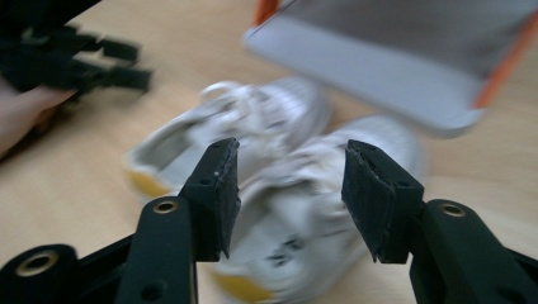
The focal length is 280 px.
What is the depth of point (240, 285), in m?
0.15
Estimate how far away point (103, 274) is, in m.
0.06
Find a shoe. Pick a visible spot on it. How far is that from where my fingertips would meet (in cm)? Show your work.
Where the fingertips would meet: pixel (290, 167), depth ≈ 11.2 cm
Shoe: pixel (273, 114), depth ≈ 18.5 cm
Forward = object depth - fingertip depth = 18.5 - 11.2 = 7.3 cm
Right of the fingertips ≈ -0.6 cm
Down from the fingertips ≈ -3.1 cm
Distance = sqrt(forward^2 + right^2 + down^2) = sqrt(7.3^2 + (-0.6)^2 + (-3.1)^2) = 8.0 cm
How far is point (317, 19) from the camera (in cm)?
30.9
